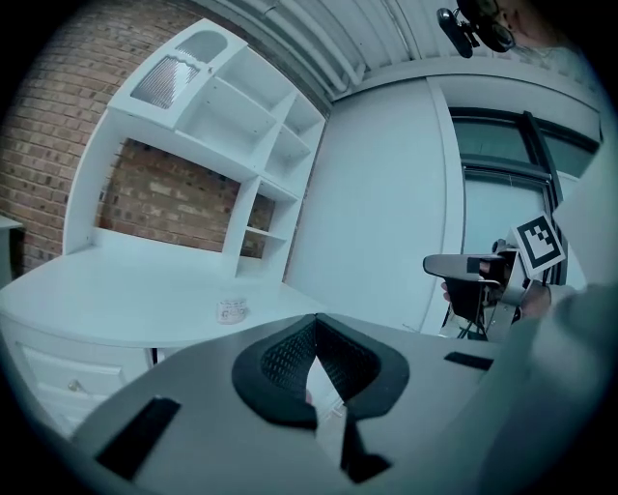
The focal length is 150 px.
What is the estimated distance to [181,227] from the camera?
614 mm

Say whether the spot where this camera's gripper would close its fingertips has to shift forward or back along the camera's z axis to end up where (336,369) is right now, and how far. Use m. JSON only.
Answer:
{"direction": "back", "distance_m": 0.031}

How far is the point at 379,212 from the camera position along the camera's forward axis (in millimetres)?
837

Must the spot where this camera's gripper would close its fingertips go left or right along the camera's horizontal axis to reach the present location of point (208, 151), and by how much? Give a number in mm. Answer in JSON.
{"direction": "left", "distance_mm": 414}

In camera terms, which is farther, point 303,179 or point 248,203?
point 303,179

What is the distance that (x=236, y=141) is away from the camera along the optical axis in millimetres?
671

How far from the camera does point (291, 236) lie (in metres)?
0.820

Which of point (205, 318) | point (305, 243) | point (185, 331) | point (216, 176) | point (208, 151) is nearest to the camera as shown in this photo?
point (185, 331)

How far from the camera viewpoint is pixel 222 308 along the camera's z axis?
284 mm

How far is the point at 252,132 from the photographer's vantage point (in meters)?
0.704

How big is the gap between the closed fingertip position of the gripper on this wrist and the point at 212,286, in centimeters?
51.7

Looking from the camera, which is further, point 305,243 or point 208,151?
point 305,243

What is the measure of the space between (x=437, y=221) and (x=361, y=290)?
0.573 metres

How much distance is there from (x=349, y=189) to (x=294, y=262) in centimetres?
71.8

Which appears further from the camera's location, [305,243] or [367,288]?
[305,243]

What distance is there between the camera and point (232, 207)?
2.661 feet

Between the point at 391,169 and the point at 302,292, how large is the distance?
107.8 cm

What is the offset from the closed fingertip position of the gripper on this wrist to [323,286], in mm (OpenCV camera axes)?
(85, 228, 881)

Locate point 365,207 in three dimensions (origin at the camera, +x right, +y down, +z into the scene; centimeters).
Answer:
(35.6, -25.3, 89.6)

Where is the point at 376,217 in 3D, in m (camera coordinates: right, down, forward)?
(0.402, -0.180, 0.842)

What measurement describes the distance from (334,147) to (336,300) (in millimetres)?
1265

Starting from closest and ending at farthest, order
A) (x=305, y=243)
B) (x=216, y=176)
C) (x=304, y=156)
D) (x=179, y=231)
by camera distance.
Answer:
(x=179, y=231)
(x=216, y=176)
(x=304, y=156)
(x=305, y=243)

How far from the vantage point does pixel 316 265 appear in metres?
1.061

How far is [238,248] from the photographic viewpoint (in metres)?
0.607

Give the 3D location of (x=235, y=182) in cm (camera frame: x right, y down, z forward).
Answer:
(-46.0, -39.1, 78.9)

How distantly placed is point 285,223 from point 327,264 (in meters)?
0.406

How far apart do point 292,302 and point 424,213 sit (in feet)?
2.663
